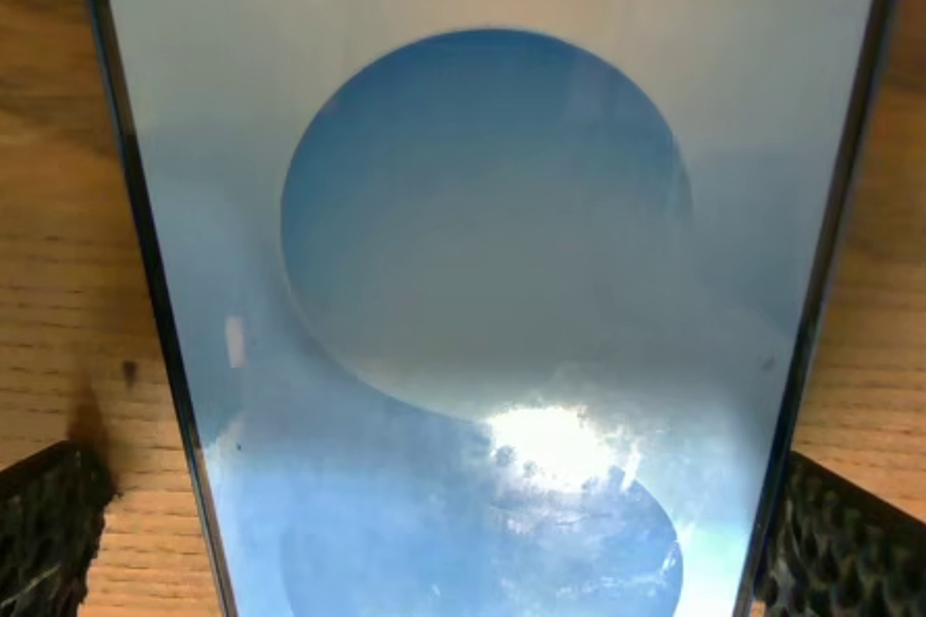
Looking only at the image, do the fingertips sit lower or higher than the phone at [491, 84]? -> lower
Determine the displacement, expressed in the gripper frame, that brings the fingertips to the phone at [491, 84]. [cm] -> right 0.7 centimeters, up 5.6 centimeters, forward 0.0 centimeters
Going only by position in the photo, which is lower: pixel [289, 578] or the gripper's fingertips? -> pixel [289, 578]
